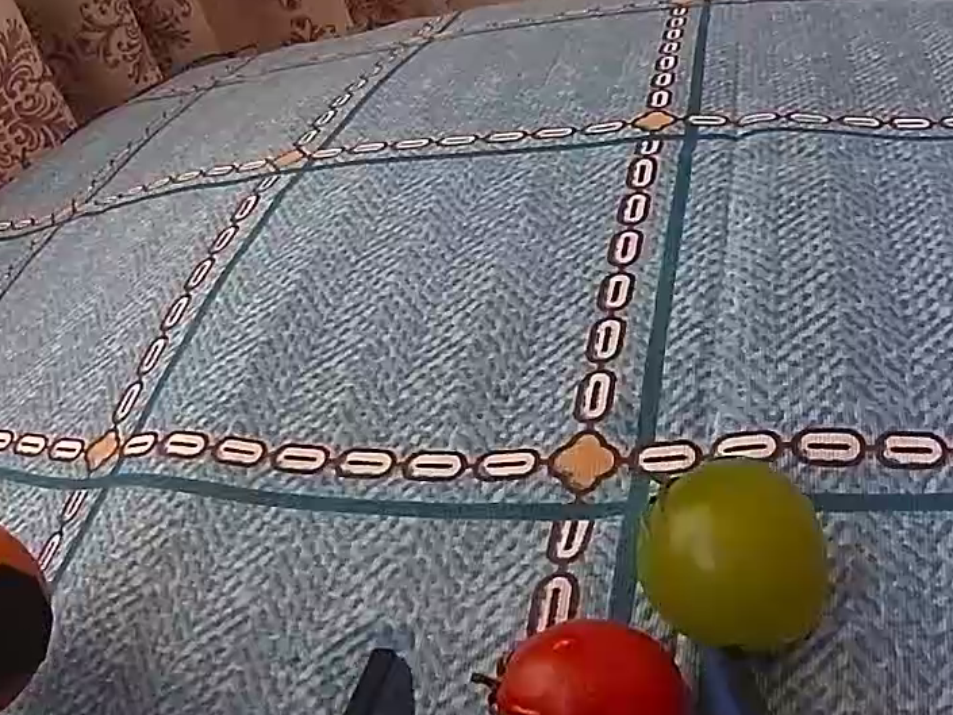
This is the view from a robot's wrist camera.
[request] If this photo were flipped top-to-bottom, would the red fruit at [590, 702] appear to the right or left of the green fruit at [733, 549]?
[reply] left
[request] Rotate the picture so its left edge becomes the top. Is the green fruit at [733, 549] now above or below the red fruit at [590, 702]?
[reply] below
